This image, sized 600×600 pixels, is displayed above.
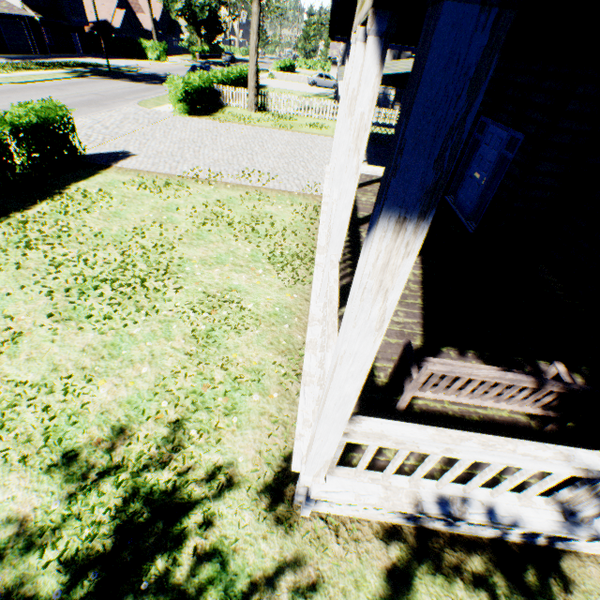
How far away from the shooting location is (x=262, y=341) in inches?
217

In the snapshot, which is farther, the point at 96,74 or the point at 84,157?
the point at 96,74

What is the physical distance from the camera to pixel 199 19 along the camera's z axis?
57000 millimetres

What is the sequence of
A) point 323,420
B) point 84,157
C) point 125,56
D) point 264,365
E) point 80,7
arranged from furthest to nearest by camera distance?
point 125,56, point 80,7, point 84,157, point 264,365, point 323,420

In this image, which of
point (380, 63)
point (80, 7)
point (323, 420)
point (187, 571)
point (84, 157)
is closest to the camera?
point (323, 420)

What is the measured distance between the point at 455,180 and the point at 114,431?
34.4 feet

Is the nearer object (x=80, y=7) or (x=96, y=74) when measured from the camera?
(x=96, y=74)

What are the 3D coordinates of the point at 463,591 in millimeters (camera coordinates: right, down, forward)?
(1733, 3083, 3178)

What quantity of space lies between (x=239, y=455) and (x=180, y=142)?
1516 centimetres

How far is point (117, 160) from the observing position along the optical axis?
11797mm

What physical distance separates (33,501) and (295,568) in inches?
119

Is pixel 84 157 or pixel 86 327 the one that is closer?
pixel 86 327

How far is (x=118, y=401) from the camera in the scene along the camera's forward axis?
4355mm

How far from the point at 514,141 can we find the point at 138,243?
2147cm

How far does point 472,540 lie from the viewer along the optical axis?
11.6 ft

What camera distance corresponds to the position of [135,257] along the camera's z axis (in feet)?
23.0

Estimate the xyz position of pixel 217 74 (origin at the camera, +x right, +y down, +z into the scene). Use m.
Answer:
(-6.55, -18.00, 23.95)

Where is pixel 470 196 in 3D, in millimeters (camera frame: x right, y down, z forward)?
(4639, -2825, 8180)

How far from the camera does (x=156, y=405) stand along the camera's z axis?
4.37 meters

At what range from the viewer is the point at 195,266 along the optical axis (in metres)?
7.04

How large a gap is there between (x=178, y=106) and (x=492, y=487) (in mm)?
22695

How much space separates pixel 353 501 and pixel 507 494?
151cm

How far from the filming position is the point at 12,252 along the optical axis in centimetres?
672
